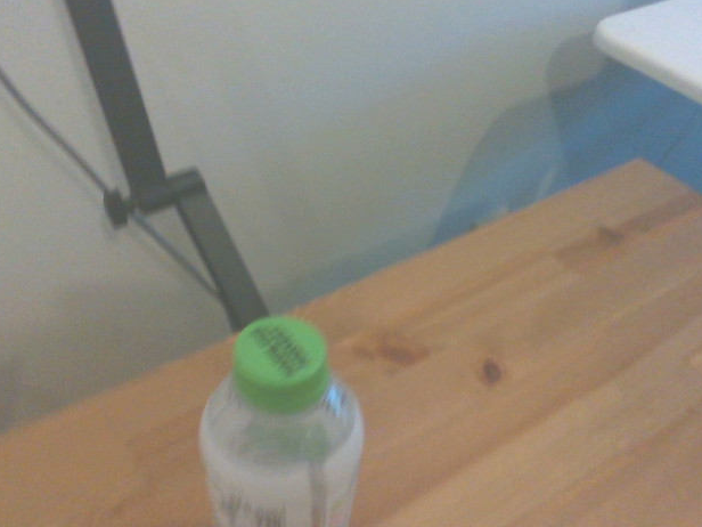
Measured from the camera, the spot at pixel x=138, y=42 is 62.9 centimetres away.
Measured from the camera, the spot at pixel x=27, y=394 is 84.7 centimetres away.
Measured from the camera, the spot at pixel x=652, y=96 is 127.9 centimetres away.
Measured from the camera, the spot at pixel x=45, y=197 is 67.4 centimetres away.
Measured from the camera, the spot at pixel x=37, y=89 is 60.0 centimetres away.
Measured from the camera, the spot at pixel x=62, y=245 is 72.5 centimetres away.
